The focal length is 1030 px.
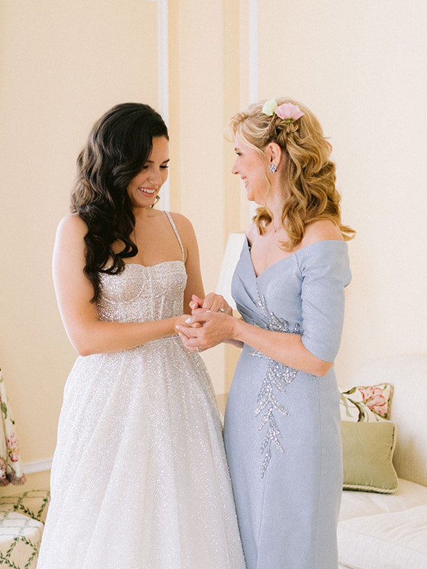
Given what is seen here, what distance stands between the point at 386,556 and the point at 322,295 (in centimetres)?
124

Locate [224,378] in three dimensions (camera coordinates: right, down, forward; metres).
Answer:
(0.06, 0.49, 5.36)

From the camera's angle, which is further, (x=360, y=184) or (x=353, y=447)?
(x=360, y=184)

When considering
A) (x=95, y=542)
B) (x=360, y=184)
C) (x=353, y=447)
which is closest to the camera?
(x=95, y=542)

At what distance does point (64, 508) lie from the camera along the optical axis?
2748mm

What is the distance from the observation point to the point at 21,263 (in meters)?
4.95

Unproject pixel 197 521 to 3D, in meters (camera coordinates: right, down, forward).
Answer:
(-0.04, 0.62, 2.71)

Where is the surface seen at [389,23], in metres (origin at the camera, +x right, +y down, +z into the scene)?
(0.78, -1.16, 4.58)

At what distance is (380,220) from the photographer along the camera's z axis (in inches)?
184

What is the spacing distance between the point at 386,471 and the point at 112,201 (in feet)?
5.95

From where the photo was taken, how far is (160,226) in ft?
9.53

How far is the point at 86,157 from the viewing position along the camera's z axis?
2779 millimetres

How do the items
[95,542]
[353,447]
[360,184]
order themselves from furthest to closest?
[360,184] > [353,447] > [95,542]

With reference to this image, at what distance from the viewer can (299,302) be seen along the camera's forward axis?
270 cm

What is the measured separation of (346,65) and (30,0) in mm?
1511

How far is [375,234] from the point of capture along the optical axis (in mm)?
4697

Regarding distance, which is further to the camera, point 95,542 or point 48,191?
point 48,191

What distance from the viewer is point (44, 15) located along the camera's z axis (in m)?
4.97

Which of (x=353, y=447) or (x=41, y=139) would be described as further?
(x=41, y=139)

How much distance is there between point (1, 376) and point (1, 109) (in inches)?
48.6

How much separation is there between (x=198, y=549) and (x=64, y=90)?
295 cm

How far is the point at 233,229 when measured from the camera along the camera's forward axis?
5321 mm

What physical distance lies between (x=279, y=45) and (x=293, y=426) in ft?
9.30
